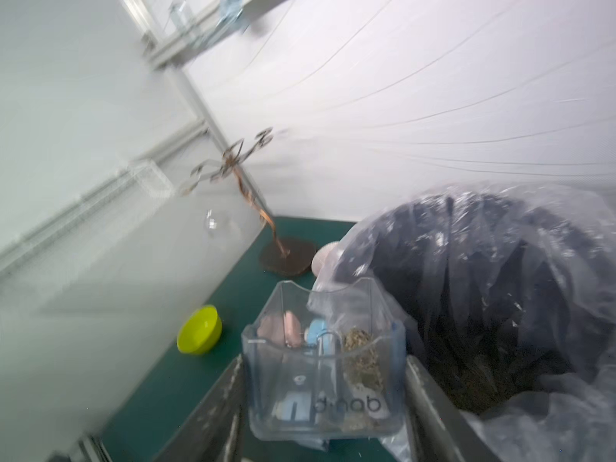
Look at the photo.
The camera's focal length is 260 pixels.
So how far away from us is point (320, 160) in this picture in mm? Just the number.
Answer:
697
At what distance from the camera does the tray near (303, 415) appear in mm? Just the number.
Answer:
90
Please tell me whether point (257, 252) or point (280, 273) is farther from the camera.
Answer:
point (257, 252)
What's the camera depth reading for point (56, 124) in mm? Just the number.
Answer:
578
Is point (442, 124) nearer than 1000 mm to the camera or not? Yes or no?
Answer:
yes
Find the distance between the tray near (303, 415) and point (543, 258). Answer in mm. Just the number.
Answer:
269
